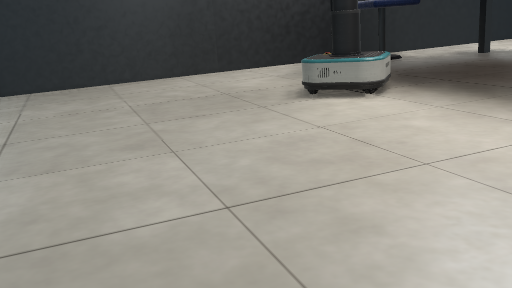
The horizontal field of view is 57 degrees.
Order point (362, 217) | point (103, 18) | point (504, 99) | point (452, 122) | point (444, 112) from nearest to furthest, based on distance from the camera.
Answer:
point (362, 217) < point (452, 122) < point (444, 112) < point (504, 99) < point (103, 18)

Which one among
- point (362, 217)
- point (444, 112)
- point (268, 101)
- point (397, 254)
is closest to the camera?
point (397, 254)

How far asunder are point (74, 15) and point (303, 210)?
332.8 centimetres

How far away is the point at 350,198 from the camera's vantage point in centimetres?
112.9

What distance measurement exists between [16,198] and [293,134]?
962mm

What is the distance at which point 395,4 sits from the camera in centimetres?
407.1

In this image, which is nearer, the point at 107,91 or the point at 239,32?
the point at 107,91

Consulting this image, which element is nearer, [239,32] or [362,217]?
[362,217]

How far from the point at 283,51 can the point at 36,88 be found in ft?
7.216

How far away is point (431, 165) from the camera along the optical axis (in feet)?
4.334

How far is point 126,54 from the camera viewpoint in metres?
3.981

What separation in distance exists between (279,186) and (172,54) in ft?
10.226

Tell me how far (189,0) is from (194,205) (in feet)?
10.719

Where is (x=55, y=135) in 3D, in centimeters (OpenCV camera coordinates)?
(-89.9, -3.8, 211.0)

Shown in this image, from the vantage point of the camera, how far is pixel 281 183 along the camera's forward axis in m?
1.269

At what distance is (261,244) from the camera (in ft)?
3.057

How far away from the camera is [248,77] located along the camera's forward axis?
374.5 centimetres

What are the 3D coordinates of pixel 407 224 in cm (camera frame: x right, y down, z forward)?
(31.2, 16.6, 97.0)

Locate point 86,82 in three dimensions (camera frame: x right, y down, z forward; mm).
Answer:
(-1407, -511, 3908)

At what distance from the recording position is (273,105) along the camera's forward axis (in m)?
2.435

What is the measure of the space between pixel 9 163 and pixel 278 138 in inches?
38.40

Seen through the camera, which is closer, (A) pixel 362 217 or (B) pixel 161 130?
(A) pixel 362 217

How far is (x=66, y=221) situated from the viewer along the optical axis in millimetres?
1123
